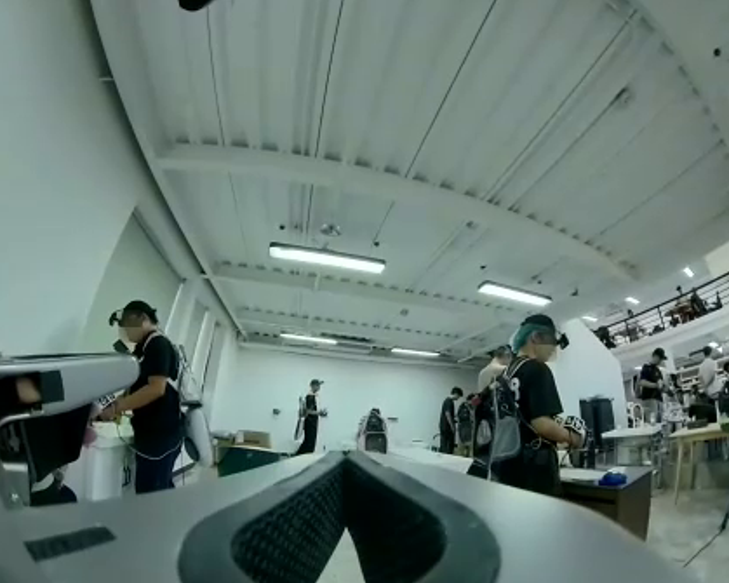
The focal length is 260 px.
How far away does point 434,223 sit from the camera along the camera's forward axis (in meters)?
2.589

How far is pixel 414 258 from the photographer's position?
124.54 inches

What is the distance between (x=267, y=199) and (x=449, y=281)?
2.537 m

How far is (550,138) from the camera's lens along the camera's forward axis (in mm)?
1603

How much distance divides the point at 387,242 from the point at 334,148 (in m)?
1.246

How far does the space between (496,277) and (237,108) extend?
11.213 feet

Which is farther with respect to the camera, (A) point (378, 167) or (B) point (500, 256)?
(B) point (500, 256)

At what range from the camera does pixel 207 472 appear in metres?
2.939

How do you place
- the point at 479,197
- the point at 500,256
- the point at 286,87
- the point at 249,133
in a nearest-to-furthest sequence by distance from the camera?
the point at 286,87, the point at 249,133, the point at 479,197, the point at 500,256

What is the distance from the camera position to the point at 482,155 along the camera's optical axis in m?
1.842

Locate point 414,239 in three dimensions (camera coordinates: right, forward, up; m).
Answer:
(0.543, 2.823, 0.565)

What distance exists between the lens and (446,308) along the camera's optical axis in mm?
4084

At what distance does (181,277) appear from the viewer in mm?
3154

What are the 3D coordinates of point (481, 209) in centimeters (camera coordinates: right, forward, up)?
(102.0, 221.1, 72.8)

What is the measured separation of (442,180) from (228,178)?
5.961ft

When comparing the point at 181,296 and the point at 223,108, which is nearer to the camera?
the point at 223,108

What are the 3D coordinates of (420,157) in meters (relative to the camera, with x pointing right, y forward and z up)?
(0.428, 1.923, 1.026)

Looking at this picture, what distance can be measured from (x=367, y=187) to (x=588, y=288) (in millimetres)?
3709

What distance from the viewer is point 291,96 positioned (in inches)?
59.20

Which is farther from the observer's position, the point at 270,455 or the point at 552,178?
the point at 270,455

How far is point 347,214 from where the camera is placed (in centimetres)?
252.7

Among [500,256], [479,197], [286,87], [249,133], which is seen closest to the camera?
[286,87]

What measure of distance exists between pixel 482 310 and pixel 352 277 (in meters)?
2.274
